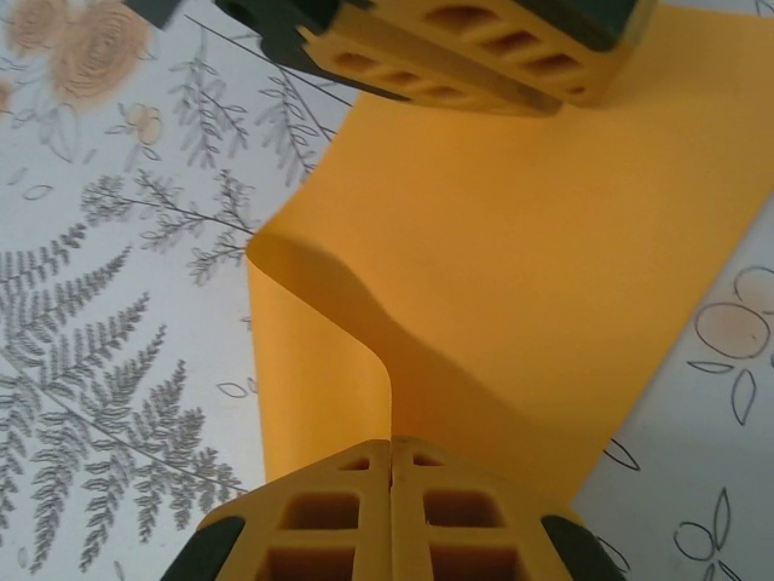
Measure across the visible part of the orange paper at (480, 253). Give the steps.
Actual size ≈ 11.4 cm
Opposite edges: (248, 253), (729, 253)
Size in the image = 729 - 248 = 481 px
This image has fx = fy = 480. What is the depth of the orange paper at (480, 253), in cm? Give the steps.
Distance = focal length * actual size / size in the image = 480 * 11.4 / 481 = 11.4 cm
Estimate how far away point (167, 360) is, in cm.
13.5
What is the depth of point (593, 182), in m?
0.108
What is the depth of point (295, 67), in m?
0.100
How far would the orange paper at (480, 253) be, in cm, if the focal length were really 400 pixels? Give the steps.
Distance = focal length * actual size / size in the image = 400 * 11.4 / 481 = 9.5 cm
